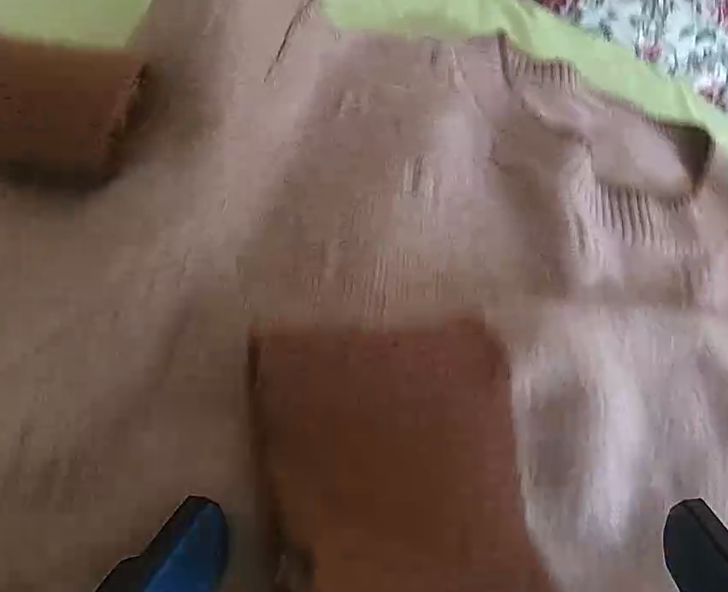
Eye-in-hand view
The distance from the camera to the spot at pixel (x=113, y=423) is 10.5 cm.
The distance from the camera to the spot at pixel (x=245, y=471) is 11.2 cm.
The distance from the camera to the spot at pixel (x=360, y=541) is 10.1 cm.
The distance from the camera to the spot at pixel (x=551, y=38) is 27.9 cm.
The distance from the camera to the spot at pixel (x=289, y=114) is 17.4 cm.
